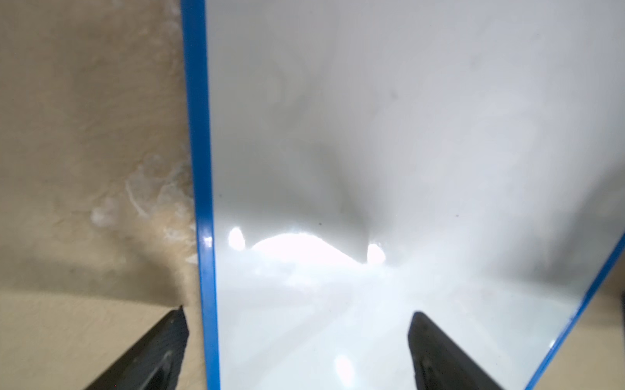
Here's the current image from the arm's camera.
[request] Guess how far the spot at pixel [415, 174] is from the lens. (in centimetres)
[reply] approximately 9.6 centimetres
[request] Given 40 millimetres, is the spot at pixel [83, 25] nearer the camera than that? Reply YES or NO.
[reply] NO
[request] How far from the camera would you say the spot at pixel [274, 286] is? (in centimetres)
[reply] approximately 10.6 centimetres
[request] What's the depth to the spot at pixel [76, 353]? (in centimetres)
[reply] approximately 9.6 centimetres
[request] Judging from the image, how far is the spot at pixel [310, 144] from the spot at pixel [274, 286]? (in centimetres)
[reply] approximately 5.7 centimetres
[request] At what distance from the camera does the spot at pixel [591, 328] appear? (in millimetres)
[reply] approximately 185 millimetres
